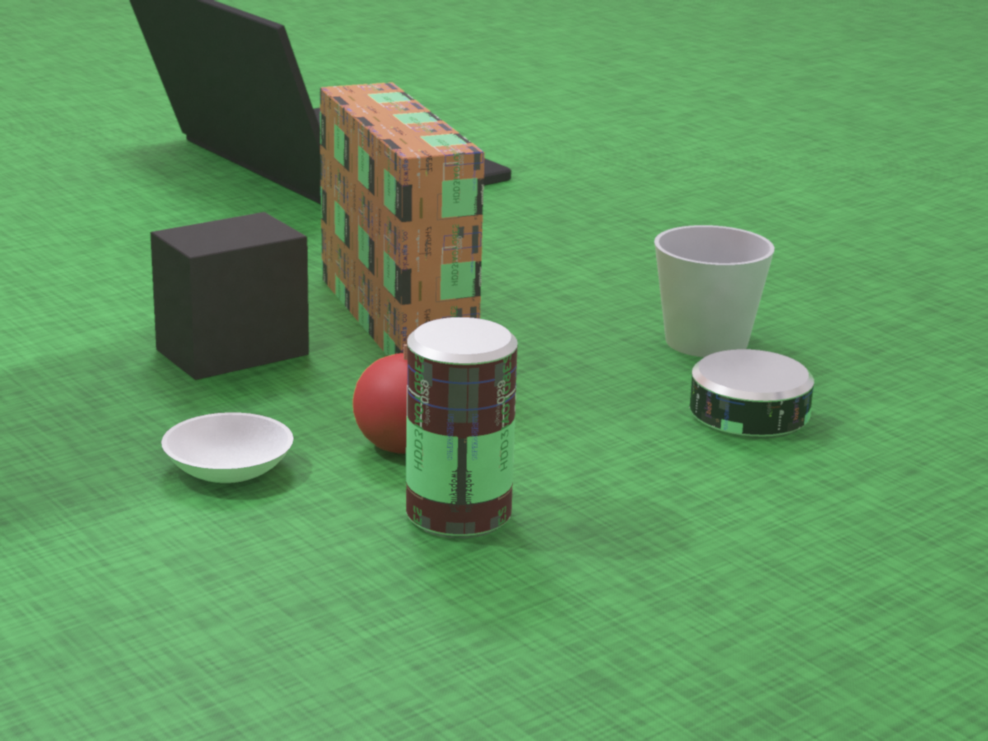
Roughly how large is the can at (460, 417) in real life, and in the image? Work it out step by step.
Real size: about 13.3 cm
Endpoints: (458, 538), (463, 318)
Apparent size = sqrt((463 - 458)^2 + (538 - 318)^2) = 220 px
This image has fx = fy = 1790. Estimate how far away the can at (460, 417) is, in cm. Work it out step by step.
Distance = focal length * real size / apparent size = 1790 * 13.3 / 220 = 108.2 cm
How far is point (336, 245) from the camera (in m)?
1.450
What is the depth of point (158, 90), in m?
2.064
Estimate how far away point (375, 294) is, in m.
1.365
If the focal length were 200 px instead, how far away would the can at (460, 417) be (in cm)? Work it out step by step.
Distance = focal length * real size / apparent size = 200 * 13.3 / 220 = 12.1 cm
